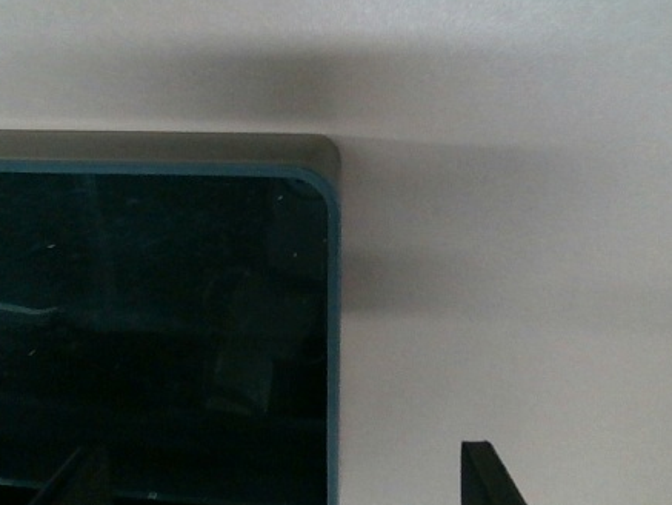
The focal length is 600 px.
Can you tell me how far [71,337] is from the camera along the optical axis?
0.333 metres

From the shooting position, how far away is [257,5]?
26.1 cm

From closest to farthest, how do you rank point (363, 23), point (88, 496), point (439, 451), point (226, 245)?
point (88, 496), point (363, 23), point (226, 245), point (439, 451)

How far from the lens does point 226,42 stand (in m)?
0.269

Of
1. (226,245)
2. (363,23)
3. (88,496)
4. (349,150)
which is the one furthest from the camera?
(226,245)

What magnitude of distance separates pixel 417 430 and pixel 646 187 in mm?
173

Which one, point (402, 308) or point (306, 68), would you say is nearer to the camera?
point (306, 68)

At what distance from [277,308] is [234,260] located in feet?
0.111

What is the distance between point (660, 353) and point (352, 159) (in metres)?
0.184

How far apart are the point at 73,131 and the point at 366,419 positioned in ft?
0.715

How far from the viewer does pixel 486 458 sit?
13.9cm

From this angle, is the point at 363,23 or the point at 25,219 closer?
the point at 363,23

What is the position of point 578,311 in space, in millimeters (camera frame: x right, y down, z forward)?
(121, 29, 300)

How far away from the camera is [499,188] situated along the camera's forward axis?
0.281 meters

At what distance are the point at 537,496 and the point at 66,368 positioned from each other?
28.0 centimetres

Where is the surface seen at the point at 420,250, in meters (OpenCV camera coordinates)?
(0.042, -0.001, 0.296)

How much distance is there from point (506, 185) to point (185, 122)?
0.156 meters

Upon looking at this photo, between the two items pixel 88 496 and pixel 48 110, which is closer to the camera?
pixel 88 496

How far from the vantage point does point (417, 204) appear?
28.8 centimetres

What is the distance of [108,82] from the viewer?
280mm

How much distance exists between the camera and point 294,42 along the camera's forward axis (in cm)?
26.6

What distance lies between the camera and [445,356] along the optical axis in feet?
1.037

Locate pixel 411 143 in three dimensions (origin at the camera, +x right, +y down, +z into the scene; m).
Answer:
(0.035, -0.051, 0.278)
